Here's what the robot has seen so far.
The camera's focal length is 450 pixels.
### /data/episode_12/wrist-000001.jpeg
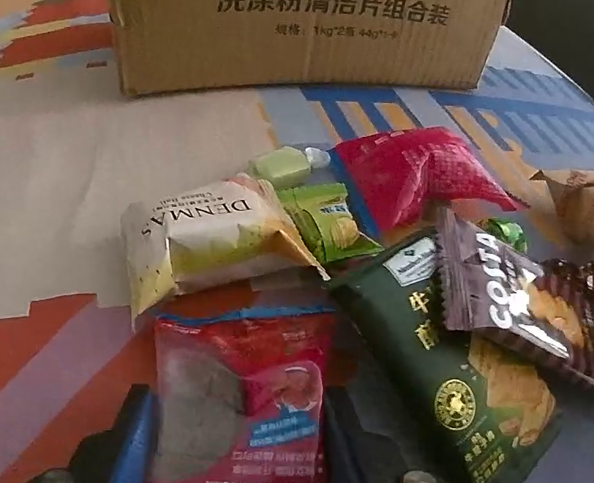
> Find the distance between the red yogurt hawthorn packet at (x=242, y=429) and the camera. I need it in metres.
It's roughly 0.103 metres from the lens.
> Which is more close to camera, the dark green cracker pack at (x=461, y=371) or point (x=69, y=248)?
The dark green cracker pack at (x=461, y=371), it seems.
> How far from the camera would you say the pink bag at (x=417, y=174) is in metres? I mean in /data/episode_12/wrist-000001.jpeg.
About 0.170 metres.
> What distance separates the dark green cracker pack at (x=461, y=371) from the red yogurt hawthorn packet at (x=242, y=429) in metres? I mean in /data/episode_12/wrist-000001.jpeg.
0.061 metres or so.
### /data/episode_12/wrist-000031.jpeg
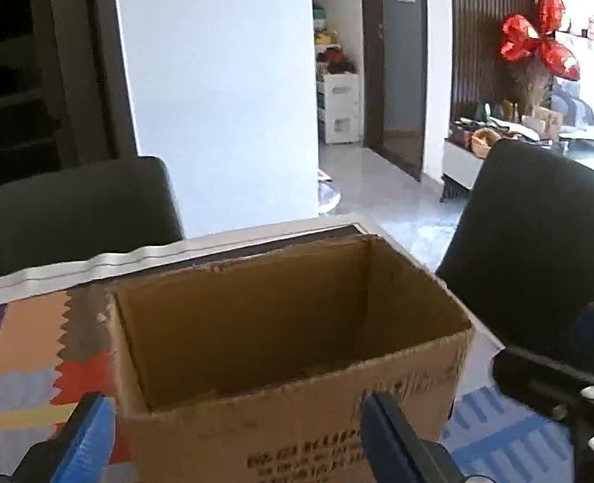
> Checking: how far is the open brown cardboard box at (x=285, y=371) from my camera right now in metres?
About 0.423 metres.
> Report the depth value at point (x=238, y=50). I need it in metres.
Depth: 1.305 metres.
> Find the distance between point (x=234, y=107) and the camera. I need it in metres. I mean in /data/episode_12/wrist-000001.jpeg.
Depth: 0.228 metres.
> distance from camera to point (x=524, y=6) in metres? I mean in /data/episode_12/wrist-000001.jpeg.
Roughly 0.676 metres from the viewpoint.
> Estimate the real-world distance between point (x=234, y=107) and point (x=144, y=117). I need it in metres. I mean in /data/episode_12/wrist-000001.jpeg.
About 0.047 metres apart.
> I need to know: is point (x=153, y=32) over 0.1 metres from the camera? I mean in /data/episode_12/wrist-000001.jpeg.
Yes.
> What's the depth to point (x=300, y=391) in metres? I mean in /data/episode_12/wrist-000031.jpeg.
Depth: 0.236 metres.
